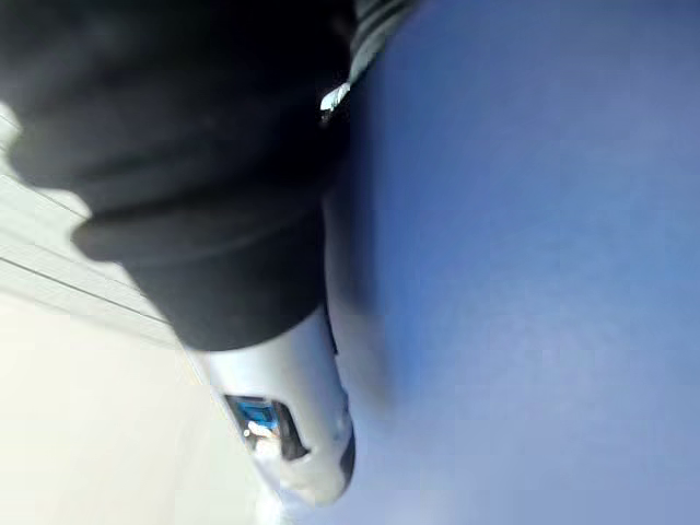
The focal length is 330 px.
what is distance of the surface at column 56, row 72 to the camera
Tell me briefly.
It's 0.061 meters away.
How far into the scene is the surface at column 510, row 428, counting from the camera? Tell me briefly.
Depth: 0.114 meters.
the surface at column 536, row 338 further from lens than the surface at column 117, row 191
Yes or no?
yes
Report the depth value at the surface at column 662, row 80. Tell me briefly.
The depth is 0.067 meters.
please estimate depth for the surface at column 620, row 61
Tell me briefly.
0.071 meters.
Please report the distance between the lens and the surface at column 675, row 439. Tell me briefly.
Estimated at 0.083 meters.
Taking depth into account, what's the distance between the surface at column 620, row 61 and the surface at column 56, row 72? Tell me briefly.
That's roughly 0.115 meters.
